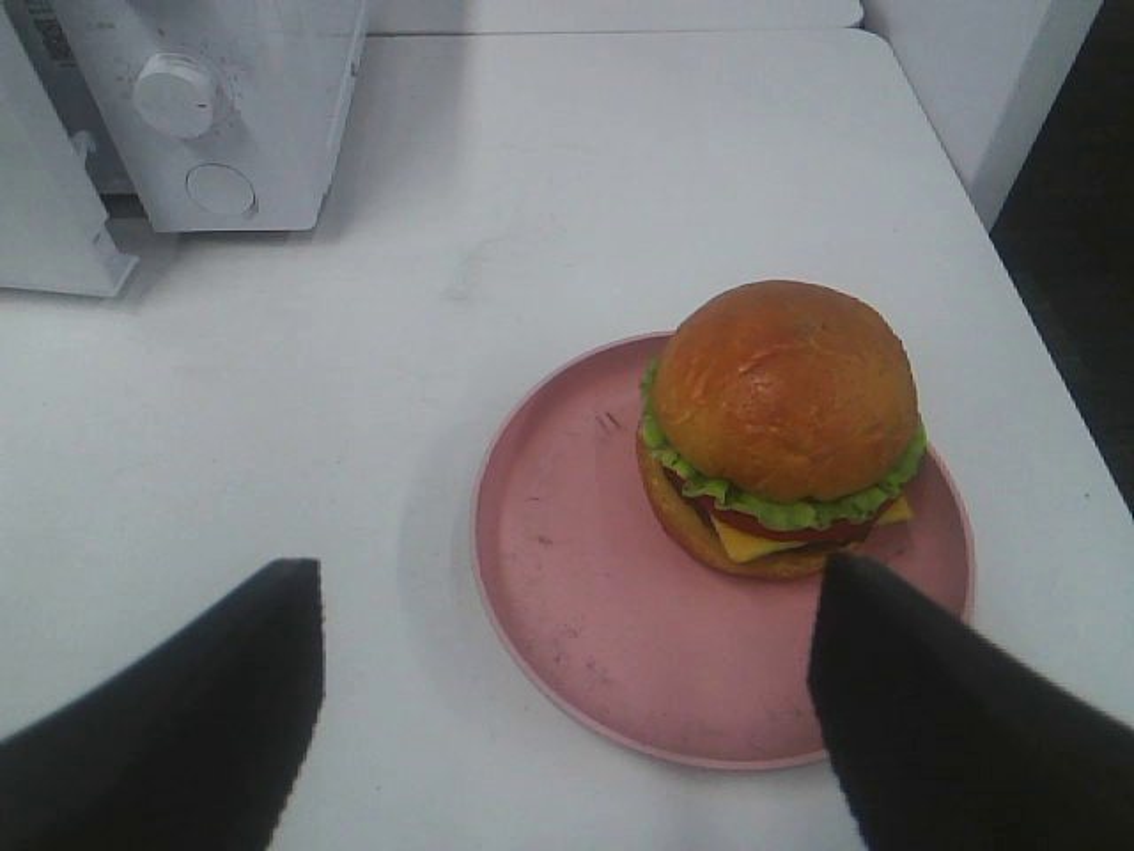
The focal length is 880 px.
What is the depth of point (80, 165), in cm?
45.8
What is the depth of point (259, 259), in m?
0.524
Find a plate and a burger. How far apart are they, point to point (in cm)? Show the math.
Plate: pixel (567, 585), depth ~ 38.1 cm
Burger: pixel (784, 426), depth ~ 32.6 cm
Gap across the image ~ 10.7 cm
Depth gap = 38.1 - 32.6 = 5.5 cm
Total distance = sqrt(gap across the image**2 + depth gap**2) = sqrt(10.7**2 + 5.5**2) = 12.0 cm
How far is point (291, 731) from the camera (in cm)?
10.7
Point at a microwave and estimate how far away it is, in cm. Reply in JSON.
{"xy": [197, 105], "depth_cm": 43.2}
